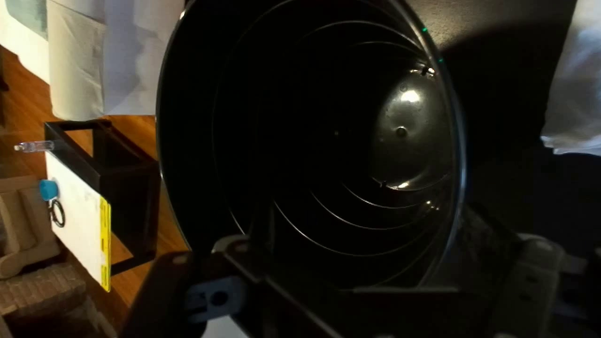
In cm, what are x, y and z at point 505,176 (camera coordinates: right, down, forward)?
(23.3, 0.7, 39.5)

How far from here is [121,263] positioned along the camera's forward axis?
2182 millimetres

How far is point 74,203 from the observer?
211.3 cm

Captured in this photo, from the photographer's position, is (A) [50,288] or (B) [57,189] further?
(A) [50,288]

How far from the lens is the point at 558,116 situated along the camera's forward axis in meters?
0.345

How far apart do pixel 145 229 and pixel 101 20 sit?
4.543 ft

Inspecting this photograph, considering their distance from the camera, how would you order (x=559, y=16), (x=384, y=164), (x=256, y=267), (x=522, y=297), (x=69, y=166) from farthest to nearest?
(x=69, y=166) → (x=384, y=164) → (x=559, y=16) → (x=256, y=267) → (x=522, y=297)

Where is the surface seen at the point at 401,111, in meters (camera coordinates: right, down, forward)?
(0.131, -0.078, 0.454)

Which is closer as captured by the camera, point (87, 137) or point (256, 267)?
point (256, 267)

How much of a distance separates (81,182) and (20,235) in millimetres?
1916

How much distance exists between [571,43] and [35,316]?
4.134 m

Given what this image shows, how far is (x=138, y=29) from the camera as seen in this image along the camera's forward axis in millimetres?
1553

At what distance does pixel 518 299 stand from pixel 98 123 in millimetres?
2896

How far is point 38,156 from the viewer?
3.437 m

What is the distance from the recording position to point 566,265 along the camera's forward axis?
11.0 centimetres

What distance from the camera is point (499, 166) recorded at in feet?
1.303

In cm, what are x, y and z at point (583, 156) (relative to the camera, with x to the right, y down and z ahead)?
(28.3, -1.5, 34.8)

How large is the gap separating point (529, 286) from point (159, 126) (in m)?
0.308

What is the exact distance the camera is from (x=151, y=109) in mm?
1780

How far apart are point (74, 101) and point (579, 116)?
66.06 inches

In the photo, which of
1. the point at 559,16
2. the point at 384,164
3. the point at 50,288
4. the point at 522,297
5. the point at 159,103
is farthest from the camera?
the point at 50,288

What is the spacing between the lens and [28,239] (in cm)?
328.0
